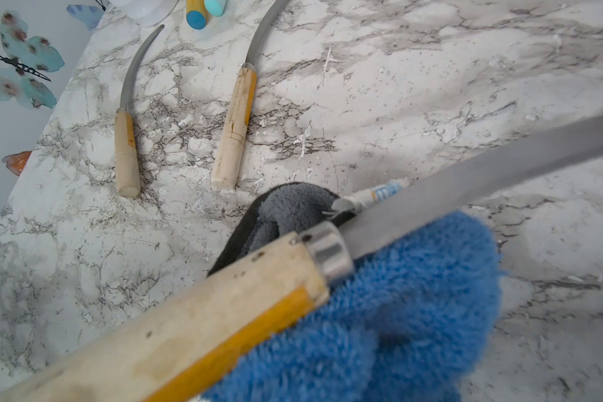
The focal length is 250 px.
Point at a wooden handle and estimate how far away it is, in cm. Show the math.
Pixel: (228, 156)
Endpoints: (222, 187), (247, 67)
Apparent size = √((247 − 222)² + (187 − 67)²) = 123 px
True size ≈ 13.0 cm
Distance = focal length × true size ÷ apparent size = 250 × 13.0 ÷ 123 = 26.4 cm
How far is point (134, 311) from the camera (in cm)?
25.6
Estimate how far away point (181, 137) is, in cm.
30.8
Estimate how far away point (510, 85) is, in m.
0.190
